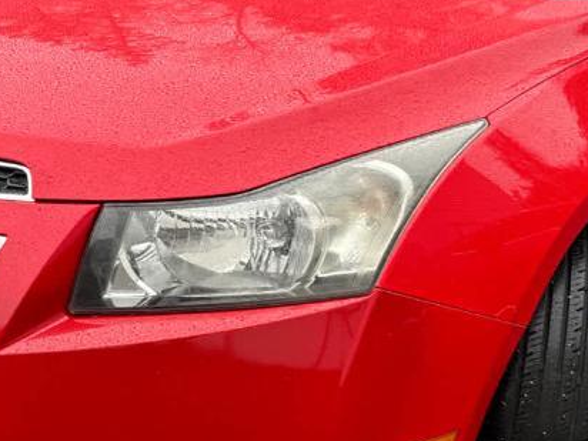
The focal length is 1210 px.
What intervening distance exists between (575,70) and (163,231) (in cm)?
85

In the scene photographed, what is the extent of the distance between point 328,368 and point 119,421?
30cm

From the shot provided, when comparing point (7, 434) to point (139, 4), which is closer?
point (7, 434)

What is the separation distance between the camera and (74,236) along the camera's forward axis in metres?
1.66

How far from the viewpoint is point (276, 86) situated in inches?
73.8

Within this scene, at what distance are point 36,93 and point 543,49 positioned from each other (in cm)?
87

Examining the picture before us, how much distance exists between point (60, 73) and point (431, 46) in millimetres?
623

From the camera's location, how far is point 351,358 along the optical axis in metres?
1.67

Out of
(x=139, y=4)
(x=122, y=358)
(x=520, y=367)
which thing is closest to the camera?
(x=122, y=358)

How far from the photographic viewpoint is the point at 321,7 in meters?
2.30

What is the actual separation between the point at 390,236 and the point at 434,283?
10 centimetres

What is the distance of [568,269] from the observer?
80.0 inches

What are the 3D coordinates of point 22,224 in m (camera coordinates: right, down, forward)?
(-0.37, 0.01, 1.66)

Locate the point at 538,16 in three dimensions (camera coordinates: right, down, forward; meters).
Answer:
(0.45, -0.38, 2.25)

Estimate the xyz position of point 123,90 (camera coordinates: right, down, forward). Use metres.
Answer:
(-0.26, -0.20, 1.86)

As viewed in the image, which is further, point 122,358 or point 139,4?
point 139,4

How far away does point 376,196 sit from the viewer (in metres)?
1.73

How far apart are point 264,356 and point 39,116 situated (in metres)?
0.49

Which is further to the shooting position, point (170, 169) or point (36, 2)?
point (36, 2)

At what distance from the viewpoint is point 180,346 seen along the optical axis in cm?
164

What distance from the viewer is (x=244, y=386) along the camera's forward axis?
166 cm

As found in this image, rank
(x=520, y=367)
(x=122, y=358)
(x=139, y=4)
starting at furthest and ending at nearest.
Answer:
(x=139, y=4) → (x=520, y=367) → (x=122, y=358)

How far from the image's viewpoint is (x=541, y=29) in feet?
7.15
